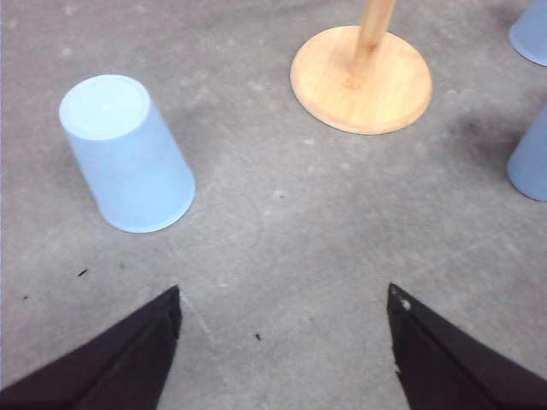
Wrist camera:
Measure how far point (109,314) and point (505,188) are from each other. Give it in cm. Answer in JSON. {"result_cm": 36.6}
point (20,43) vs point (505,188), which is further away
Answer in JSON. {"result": "point (20,43)"}
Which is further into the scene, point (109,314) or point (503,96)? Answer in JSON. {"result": "point (503,96)"}
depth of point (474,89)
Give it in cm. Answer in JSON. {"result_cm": 43.4}
